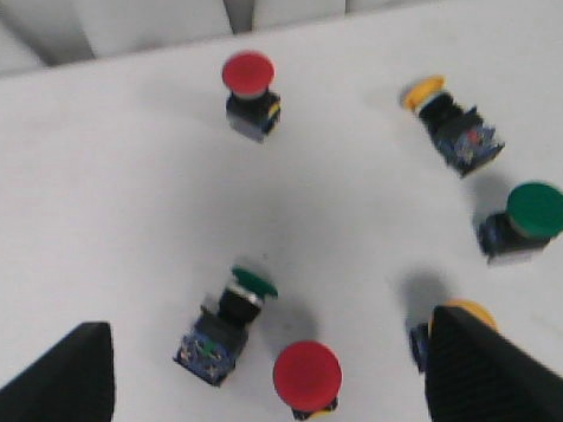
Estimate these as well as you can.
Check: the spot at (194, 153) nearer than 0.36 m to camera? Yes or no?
No
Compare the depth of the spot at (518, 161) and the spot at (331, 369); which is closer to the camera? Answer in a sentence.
Of the spot at (518, 161) and the spot at (331, 369), nearest the camera position is the spot at (331, 369).
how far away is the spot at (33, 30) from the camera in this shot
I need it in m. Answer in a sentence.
The spot at (33, 30) lies at roughly 0.503 m from the camera.
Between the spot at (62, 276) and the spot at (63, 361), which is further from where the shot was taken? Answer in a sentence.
Checking the spot at (63, 361) against the spot at (62, 276), the farther from the camera turns out to be the spot at (62, 276).
